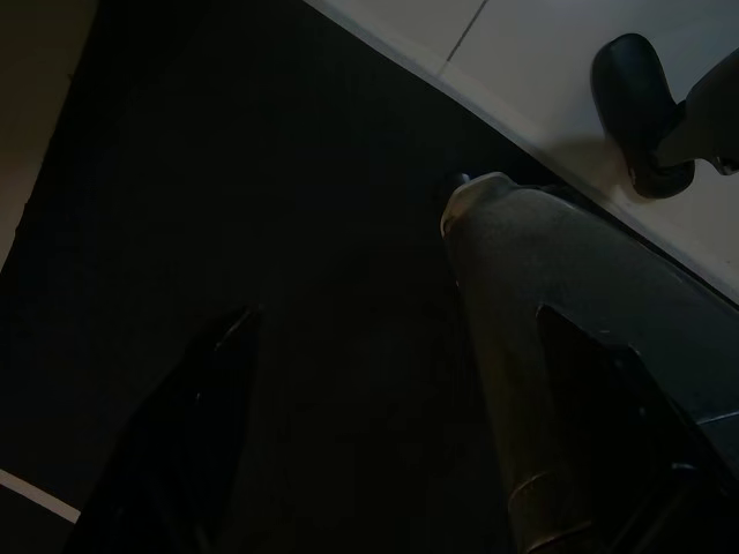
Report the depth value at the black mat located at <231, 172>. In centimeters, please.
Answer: The camera is 56.6 cm from the black mat located at <231, 172>.
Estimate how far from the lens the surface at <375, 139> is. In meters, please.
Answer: The surface at <375, 139> sits about 0.550 m away.
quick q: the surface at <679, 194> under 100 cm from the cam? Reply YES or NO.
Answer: YES
